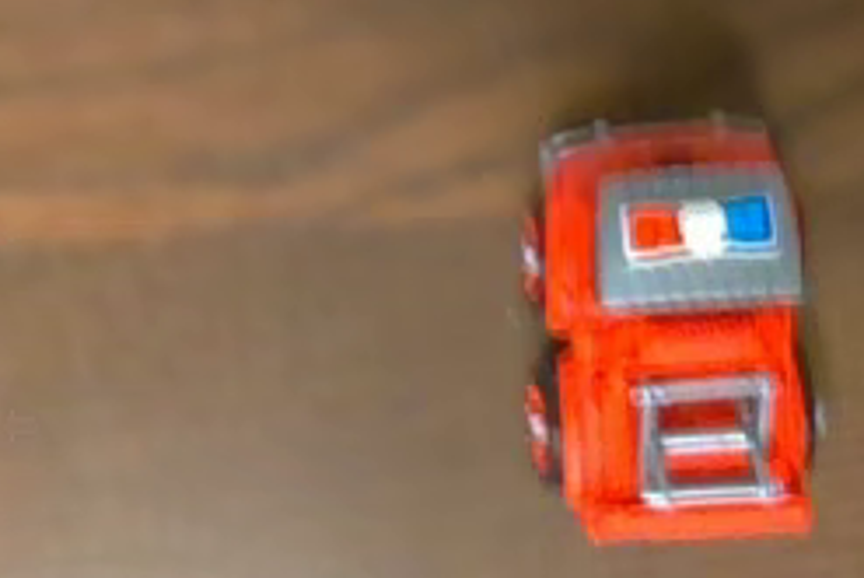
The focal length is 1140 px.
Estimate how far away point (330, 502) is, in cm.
30.3
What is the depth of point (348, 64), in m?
0.307
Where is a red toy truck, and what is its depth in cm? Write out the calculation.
Pixel: (669, 404)
Edge pixels: (660, 129), (673, 539)
Size in pixels = √((673 - 660)² + (539 - 129)²) = 410 px
Physical size ≈ 9.3 cm
Depth = focal length · physical size / size in pixels = 1140 · 9.3 / 410 = 25.9 cm
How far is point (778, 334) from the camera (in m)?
0.241
